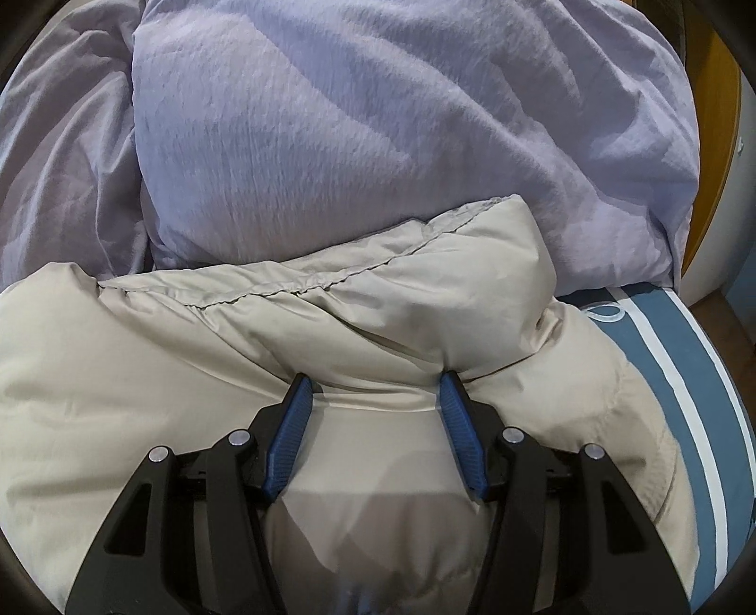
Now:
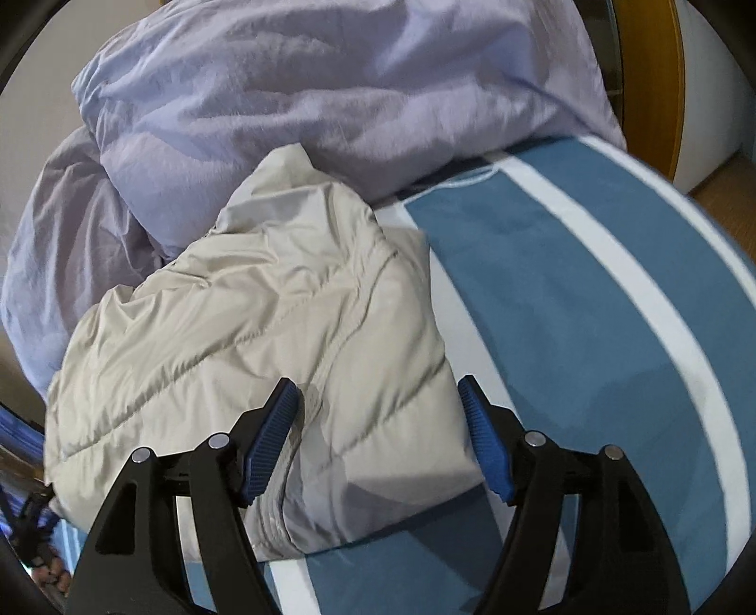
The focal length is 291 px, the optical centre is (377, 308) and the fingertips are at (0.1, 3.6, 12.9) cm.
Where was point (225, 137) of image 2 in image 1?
[429, 103]
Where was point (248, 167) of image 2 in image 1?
[432, 181]
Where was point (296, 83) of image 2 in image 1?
[538, 106]
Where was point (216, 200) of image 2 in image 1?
[332, 200]
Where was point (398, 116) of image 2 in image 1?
[591, 219]
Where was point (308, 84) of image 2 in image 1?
[543, 117]
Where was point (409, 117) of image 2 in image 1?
[598, 226]
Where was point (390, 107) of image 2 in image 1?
[587, 203]
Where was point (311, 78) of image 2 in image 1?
[548, 112]
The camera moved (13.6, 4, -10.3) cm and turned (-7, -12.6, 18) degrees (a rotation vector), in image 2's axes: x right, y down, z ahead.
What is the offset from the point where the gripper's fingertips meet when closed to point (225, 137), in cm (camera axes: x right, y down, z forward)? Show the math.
In image 1: (429, 103)
Lens distortion: too large to triangulate
Depth by eye ≈ 18.4 cm
Right of the camera ≈ -12.4 cm
Down from the camera ≈ -13.9 cm
Offset = (right, down, depth) - fingertips = (-12.4, -13.9, 18.4) - (0.1, 3.6, 12.9) = (-12.5, -17.5, 5.5) cm
Would closing now pinch that exact spot? no
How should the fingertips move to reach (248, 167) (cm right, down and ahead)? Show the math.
In image 1: (432, 181)
Lens distortion: too large to triangulate
Depth by eye ≈ 20.7 cm
Right of the camera ≈ -10.8 cm
Down from the camera ≈ -11.8 cm
Offset = (right, down, depth) - fingertips = (-10.8, -11.8, 20.7) - (0.1, 3.6, 12.9) = (-10.9, -15.4, 7.8) cm
Would closing now pinch that exact spot? no
